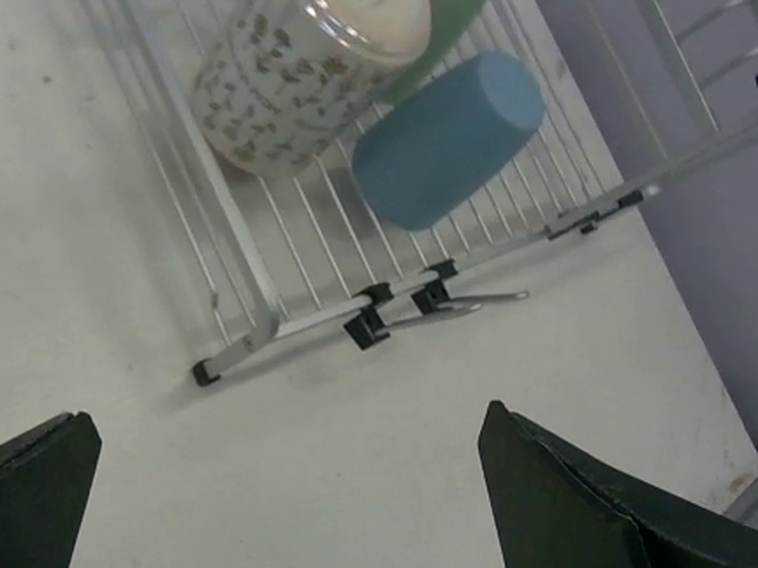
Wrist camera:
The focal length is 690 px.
Q1. Is the light blue tumbler at <426, 157> down or up from the rack at <294, 257> as it appears in the image?
A1. up

Q2. Taking the rack at <294, 257> as the reference point, is the light blue tumbler at <426, 157> to the right or to the left in the picture?
A2. right

Q3. Hey, can you tell me if the light blue tumbler at <426, 157> is narrower than 10 centimetres? Write 1 for yes and 0 for no.
A3. 1

